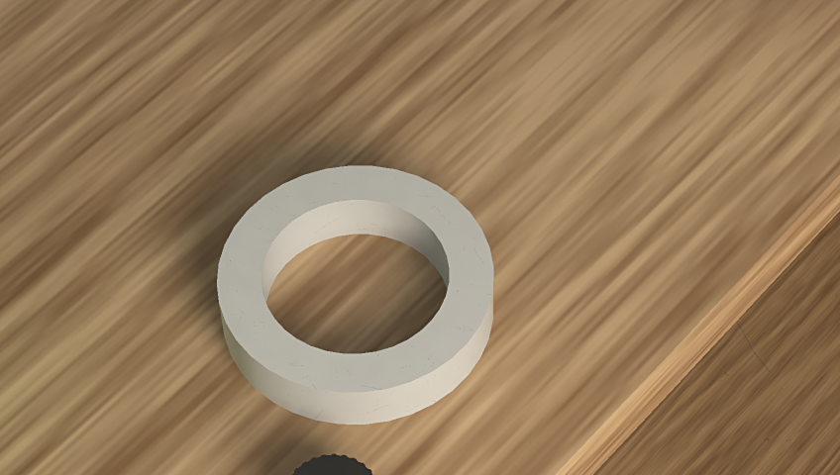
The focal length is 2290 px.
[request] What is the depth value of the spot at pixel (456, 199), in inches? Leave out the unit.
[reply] 37.2
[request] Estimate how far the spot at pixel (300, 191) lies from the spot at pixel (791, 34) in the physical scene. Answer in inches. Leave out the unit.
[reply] 9.5
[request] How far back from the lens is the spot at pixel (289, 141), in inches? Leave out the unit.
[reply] 39.2
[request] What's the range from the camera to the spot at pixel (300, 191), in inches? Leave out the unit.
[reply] 37.4
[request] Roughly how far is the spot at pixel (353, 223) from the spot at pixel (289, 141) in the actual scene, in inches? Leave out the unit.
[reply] 2.3
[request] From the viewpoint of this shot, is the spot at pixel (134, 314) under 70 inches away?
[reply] yes
